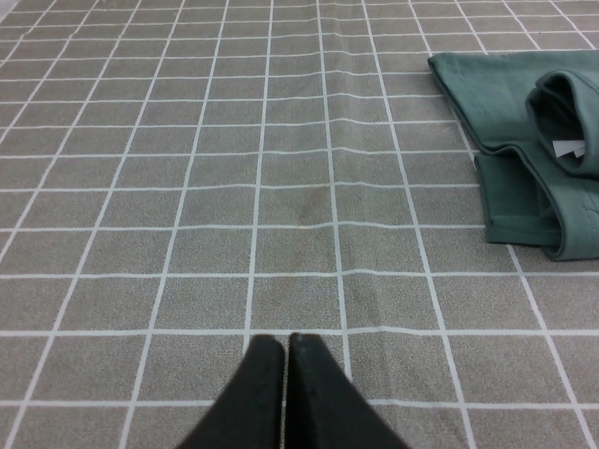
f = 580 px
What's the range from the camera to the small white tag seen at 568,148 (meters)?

I'd estimate 0.334 m.

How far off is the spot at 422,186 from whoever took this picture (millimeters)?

The spot at 422,186 sits about 374 mm away.

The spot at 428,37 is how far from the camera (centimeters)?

Around 54.6 cm.

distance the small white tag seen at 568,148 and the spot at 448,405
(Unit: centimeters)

Best guess: 16.8 cm.

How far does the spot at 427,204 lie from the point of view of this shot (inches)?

14.2 in, roughly.

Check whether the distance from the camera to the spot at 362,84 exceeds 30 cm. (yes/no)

yes

